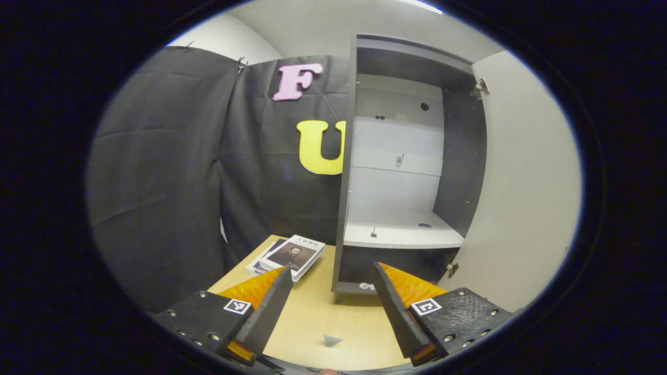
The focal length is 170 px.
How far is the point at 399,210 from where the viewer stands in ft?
1.875

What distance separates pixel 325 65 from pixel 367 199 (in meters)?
0.740

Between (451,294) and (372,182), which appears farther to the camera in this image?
(372,182)

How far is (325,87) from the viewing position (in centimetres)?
63.6

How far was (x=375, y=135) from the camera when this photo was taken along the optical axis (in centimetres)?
54.1

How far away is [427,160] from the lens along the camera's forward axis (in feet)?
1.737

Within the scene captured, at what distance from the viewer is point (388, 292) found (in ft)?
0.297

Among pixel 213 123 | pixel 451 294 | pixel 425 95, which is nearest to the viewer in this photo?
pixel 451 294

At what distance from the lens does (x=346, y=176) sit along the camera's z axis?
12.53 inches

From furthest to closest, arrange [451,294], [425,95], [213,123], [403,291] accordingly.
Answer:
[213,123] > [425,95] > [403,291] > [451,294]

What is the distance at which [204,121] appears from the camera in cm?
58.7

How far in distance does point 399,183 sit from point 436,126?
0.959 feet

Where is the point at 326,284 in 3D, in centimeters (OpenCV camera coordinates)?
(-2.3, 43.9, 57.3)

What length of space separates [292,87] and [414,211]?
819 millimetres

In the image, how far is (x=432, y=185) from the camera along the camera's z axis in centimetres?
54.1

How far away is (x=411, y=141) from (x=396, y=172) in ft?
0.453

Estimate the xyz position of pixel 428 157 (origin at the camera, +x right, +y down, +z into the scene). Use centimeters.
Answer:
(34.9, -12.8, 52.7)

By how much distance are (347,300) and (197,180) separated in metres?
0.904

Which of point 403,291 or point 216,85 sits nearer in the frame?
point 403,291

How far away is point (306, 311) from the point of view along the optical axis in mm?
414

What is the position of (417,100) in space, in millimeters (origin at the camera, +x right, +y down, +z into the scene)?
(316, -369, 479)

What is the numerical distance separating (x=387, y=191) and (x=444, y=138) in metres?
0.328
